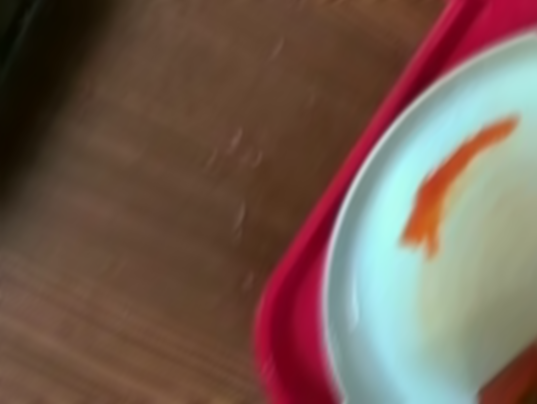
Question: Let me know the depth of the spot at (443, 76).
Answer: 28.3 cm

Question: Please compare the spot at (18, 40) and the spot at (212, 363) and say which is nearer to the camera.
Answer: The spot at (18, 40)

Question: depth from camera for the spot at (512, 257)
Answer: 31.2 cm

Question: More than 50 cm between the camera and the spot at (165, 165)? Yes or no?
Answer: No

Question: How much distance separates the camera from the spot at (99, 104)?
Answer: 29.1 cm

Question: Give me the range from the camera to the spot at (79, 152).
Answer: 29.5 cm

